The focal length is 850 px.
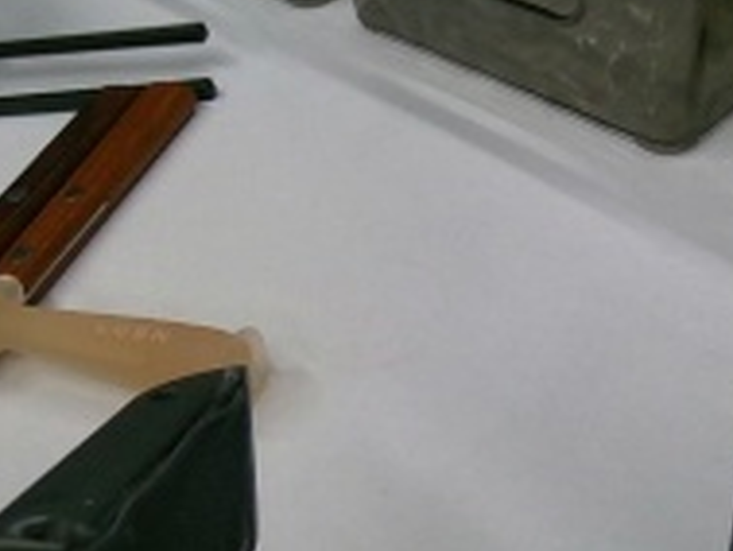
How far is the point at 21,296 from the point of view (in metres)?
0.231

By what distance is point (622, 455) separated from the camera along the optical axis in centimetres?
16.7

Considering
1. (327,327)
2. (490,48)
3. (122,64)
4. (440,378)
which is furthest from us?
(122,64)

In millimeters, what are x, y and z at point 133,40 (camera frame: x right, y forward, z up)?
(-84, 339, 86)

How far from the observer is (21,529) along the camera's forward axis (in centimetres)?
6.6

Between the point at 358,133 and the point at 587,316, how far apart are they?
4.28 inches

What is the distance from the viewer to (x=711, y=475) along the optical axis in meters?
0.159

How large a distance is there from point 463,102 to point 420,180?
0.041 meters

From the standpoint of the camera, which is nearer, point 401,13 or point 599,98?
point 599,98

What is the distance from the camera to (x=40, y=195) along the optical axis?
0.873ft

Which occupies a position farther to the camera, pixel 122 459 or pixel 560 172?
pixel 560 172

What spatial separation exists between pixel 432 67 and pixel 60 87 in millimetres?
141

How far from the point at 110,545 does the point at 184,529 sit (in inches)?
0.48

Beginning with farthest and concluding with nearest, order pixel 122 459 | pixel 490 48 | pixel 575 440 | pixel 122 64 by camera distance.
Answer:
pixel 122 64 > pixel 490 48 > pixel 575 440 > pixel 122 459

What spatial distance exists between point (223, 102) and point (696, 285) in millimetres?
178

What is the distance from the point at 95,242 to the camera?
0.855 feet

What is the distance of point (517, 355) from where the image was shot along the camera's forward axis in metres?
0.194

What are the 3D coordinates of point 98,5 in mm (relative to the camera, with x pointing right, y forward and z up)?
(-110, 388, 113)

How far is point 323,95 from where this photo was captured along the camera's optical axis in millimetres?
298

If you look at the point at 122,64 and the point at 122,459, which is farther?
the point at 122,64

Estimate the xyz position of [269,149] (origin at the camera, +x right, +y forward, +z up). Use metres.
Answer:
(-0.029, 0.278, 0.039)

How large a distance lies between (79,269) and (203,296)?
4.3cm

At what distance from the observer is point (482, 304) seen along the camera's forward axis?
0.208 meters
